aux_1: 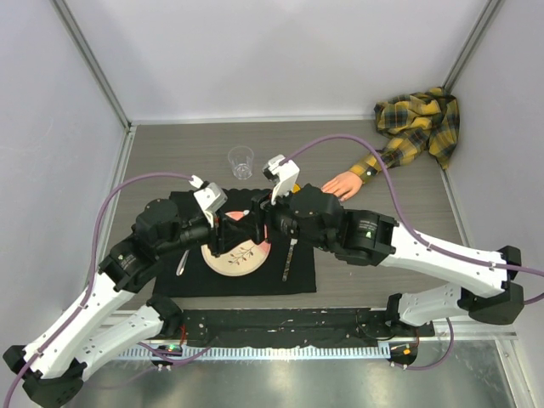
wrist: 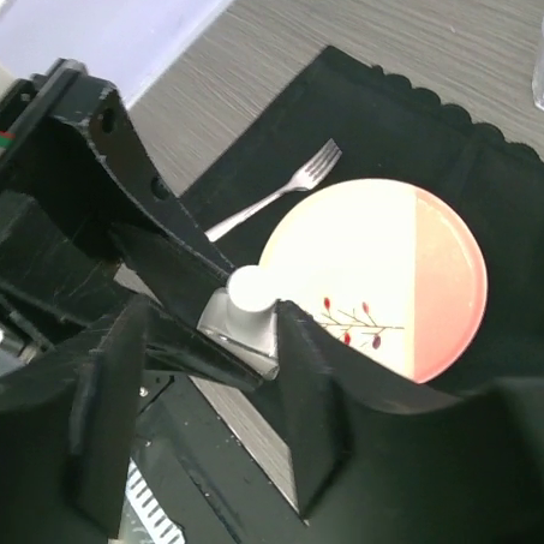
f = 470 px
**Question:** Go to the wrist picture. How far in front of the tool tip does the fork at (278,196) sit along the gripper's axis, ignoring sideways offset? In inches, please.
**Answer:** 11.7 in

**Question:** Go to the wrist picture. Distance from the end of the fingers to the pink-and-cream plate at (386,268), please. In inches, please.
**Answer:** 13.2 in

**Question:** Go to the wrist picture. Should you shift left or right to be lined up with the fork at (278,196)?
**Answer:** right

